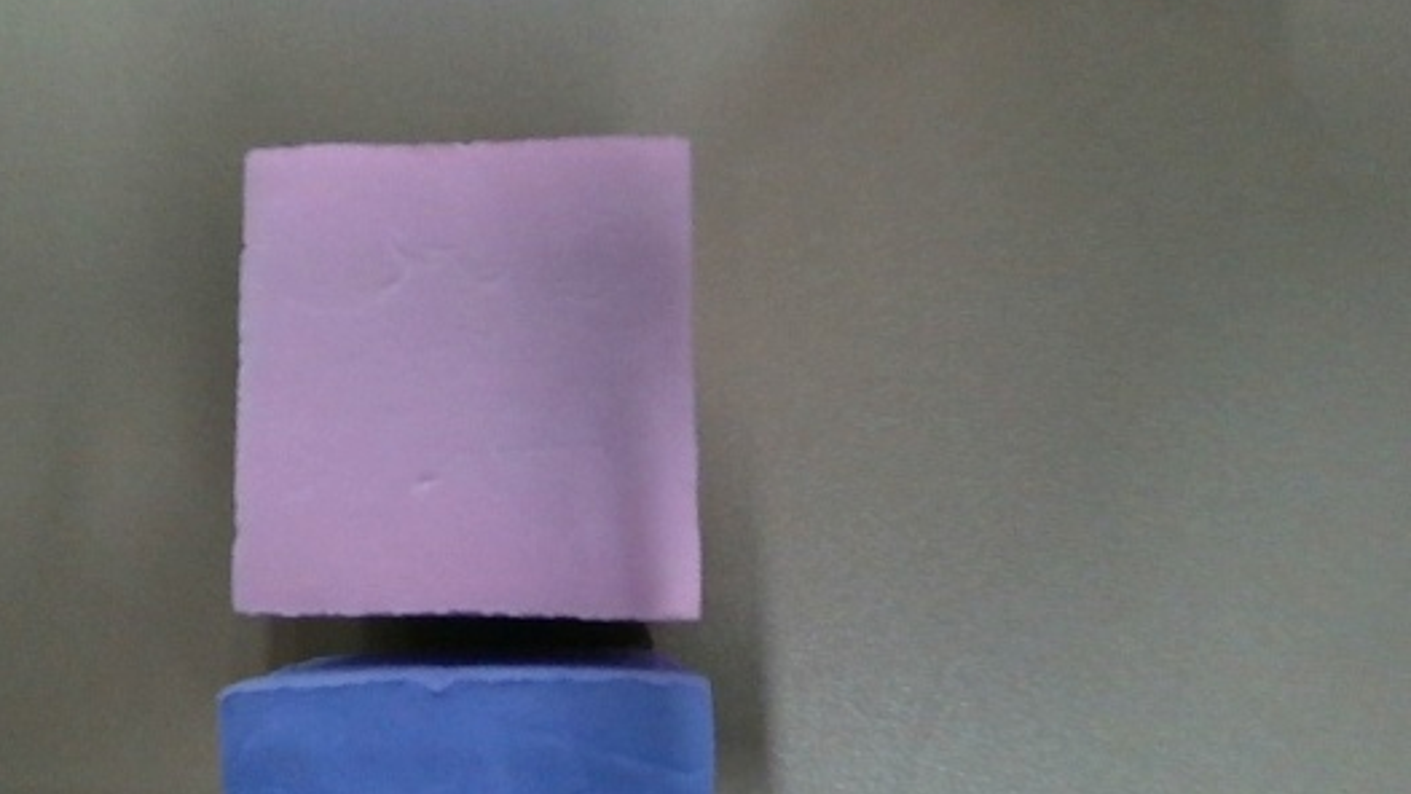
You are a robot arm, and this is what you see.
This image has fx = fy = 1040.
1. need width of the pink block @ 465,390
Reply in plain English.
Close to 5.6 centimetres.
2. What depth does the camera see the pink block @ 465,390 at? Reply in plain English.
Roughly 12.6 centimetres from the viewpoint.
